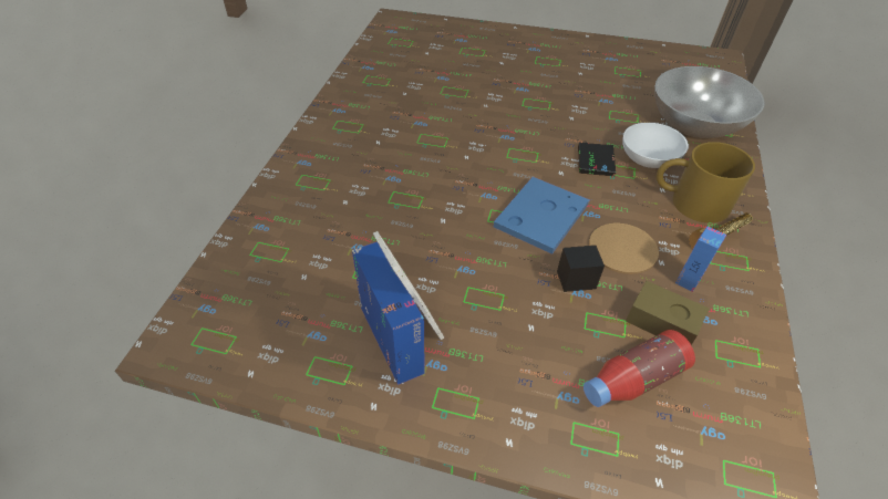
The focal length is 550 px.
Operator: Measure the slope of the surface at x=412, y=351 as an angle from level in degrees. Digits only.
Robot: 90
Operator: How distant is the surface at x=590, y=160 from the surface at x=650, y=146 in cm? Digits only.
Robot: 11.9
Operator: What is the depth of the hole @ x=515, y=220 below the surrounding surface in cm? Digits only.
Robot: 0.6
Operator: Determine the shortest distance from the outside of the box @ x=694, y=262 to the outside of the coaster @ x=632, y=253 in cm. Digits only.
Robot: 3.6
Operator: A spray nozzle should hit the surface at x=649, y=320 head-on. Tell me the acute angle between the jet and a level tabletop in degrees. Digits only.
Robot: 1
